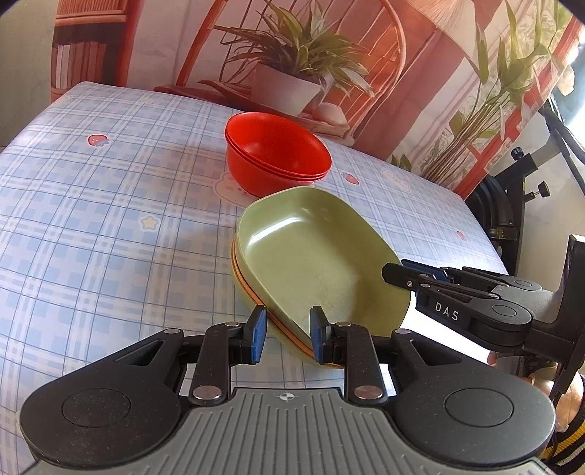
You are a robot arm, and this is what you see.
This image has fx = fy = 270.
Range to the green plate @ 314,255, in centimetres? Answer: Approximately 22.5 centimetres.
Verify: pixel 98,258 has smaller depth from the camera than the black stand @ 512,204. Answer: Yes.
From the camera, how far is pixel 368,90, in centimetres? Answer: Approximately 50.3 centimetres.
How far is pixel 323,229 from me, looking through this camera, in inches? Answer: Approximately 9.5 inches.
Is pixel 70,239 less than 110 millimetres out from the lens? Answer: No.
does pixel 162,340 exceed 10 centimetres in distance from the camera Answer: No.
